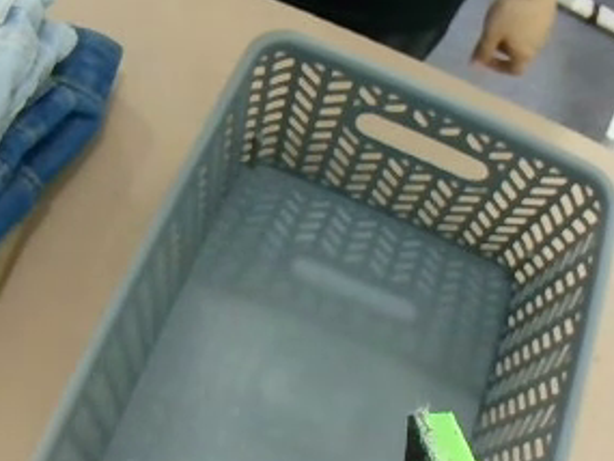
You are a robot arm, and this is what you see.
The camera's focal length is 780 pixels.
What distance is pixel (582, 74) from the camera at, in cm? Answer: 182.1cm
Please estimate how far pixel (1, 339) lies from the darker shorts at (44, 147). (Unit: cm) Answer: 11.8cm
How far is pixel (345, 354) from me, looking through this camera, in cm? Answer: 47.2cm
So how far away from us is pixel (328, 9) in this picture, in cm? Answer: 71.4cm
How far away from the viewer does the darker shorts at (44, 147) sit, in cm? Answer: 45.6cm
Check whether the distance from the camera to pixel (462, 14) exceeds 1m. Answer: yep
